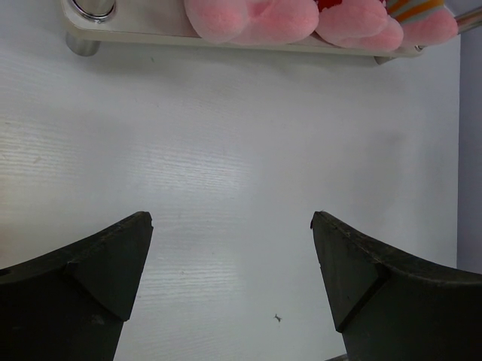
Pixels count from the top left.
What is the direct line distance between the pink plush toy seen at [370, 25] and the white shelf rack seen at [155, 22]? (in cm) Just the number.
18.1
